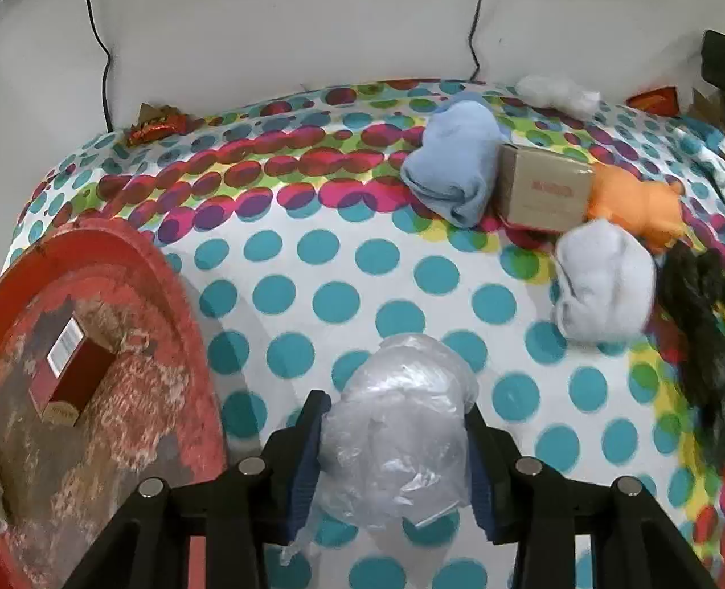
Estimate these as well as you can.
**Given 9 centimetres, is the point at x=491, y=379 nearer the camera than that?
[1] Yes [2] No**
2

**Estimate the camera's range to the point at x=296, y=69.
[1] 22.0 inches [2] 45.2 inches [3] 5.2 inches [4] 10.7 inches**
4

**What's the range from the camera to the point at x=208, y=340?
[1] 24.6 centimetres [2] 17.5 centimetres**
2

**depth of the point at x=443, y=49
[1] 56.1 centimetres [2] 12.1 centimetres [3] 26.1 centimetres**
3

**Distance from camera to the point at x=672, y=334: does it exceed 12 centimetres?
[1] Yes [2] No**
1

